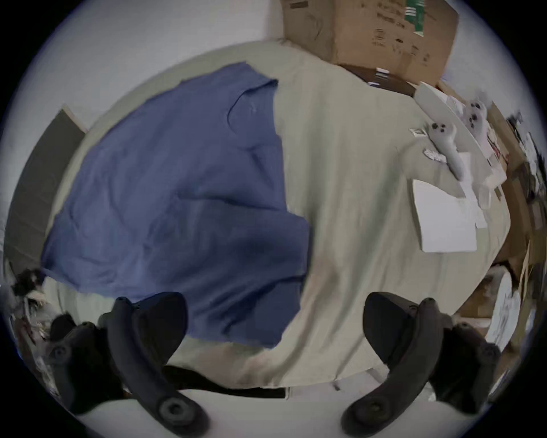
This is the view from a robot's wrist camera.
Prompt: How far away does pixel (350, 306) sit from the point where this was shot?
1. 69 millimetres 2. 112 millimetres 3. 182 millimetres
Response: 2.

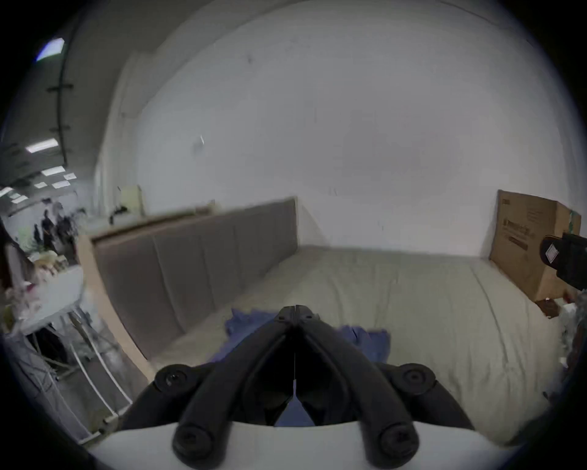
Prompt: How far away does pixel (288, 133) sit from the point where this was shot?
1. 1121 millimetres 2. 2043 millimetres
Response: 1.

